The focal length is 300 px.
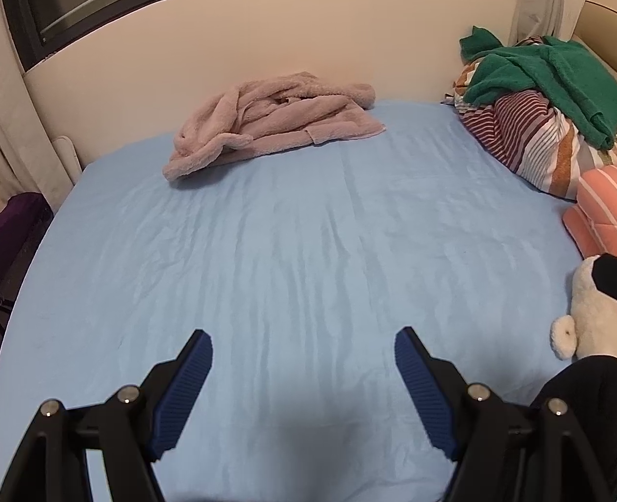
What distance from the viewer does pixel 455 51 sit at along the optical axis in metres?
0.77

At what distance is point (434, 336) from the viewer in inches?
16.37

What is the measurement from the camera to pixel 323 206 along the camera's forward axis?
1.993 feet

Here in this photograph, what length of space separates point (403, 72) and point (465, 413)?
104.5 centimetres

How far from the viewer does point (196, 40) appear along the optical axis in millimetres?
707

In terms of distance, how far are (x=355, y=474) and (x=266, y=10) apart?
42.48 inches

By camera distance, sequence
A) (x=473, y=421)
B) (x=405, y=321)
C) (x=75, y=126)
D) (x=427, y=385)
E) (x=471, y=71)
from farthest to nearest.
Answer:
(x=75, y=126), (x=471, y=71), (x=405, y=321), (x=427, y=385), (x=473, y=421)

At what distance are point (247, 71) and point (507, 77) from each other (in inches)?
30.16

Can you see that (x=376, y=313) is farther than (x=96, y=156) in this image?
No

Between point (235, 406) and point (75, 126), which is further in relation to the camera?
point (75, 126)

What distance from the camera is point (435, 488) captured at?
276mm

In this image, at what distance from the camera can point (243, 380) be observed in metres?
0.40

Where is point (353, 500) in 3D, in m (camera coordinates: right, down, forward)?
(0.060, 0.319, 0.281)

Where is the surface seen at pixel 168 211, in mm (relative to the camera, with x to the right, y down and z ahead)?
(-332, -95, 650)

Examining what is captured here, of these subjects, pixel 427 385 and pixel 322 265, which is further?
pixel 322 265

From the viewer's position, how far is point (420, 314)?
1.446 feet

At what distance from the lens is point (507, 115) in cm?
58.5

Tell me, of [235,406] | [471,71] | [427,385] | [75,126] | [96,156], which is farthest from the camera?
[96,156]

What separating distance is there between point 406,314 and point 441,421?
0.39 metres

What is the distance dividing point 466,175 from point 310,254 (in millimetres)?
442

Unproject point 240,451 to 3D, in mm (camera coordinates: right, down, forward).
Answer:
(-92, 273, 333)

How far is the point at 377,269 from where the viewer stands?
0.50 m

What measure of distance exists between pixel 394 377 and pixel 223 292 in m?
0.31
